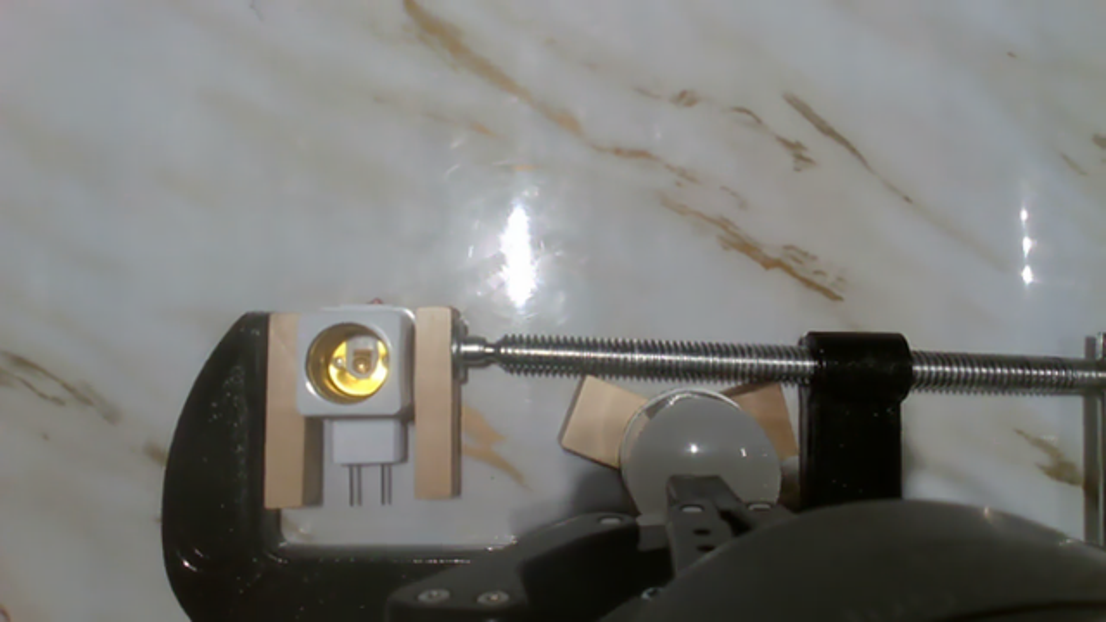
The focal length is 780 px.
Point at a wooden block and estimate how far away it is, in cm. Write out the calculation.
Pixel: (595, 420)
Opposite edges: (587, 458), (615, 386)
Span in the image = sqrt((615 - 587)**2 + (458 - 386)**2) = 77 px
True span ~ 3.0 cm
Depth = focal length * true span / span in the image = 780 * 3.0 / 77 = 30.4 cm
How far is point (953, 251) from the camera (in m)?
0.342
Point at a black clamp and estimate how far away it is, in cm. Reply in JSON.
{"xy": [204, 453], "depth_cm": 31.3}
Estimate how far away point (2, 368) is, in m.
0.325
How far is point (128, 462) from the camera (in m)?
0.325
